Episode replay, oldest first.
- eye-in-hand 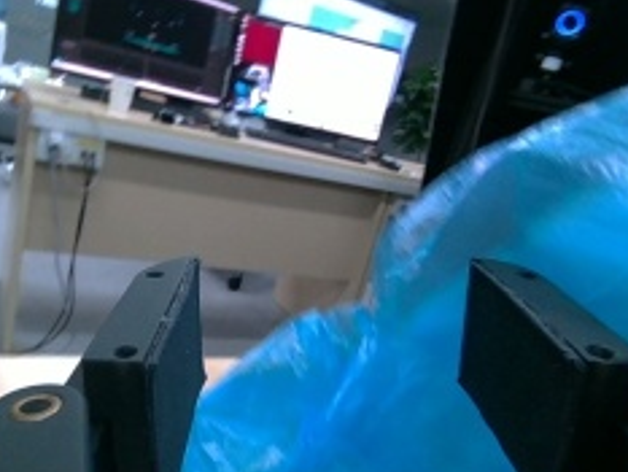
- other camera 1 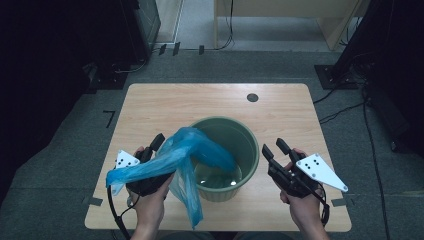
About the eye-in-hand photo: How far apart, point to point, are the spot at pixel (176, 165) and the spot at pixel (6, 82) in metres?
In the real scene, the spot at pixel (176, 165) and the spot at pixel (6, 82) are separated by 2.4 m, point to point.
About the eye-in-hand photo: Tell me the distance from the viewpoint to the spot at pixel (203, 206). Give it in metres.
The distance between the lens and the spot at pixel (203, 206) is 1.8 m.
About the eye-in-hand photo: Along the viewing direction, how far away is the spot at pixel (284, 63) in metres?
The camera is separated from the spot at pixel (284, 63) by 2.2 m.
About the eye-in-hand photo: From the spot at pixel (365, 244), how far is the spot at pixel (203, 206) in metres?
The segment joining the spot at pixel (365, 244) and the spot at pixel (203, 206) has a length of 0.7 m.
